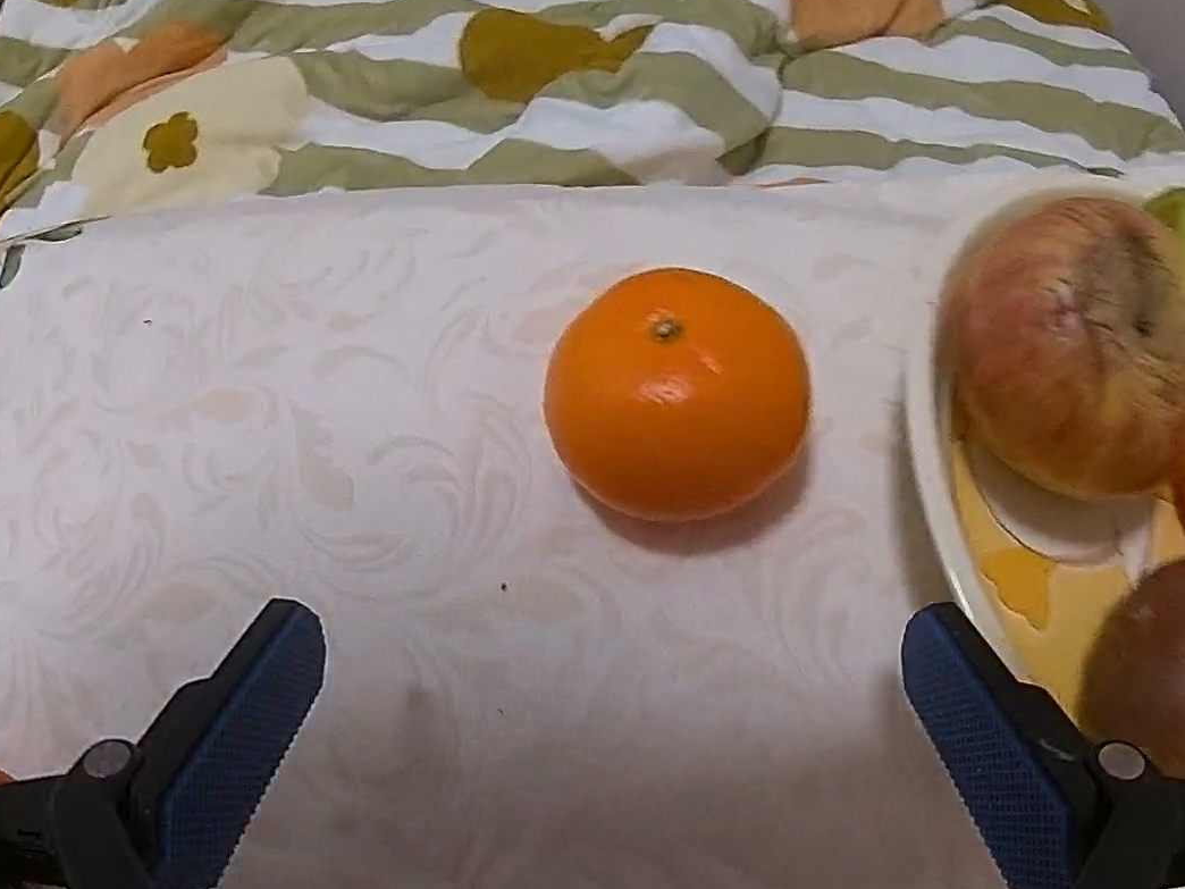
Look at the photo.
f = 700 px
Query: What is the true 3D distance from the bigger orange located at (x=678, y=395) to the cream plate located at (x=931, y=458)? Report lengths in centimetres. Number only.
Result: 5.4
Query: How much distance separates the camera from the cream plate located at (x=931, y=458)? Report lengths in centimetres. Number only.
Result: 13.1
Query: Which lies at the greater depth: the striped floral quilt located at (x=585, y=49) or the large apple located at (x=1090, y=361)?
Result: striped floral quilt
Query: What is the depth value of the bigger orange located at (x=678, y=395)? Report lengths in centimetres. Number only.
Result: 13.4
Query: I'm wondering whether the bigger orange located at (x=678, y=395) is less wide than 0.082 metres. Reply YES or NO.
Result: YES
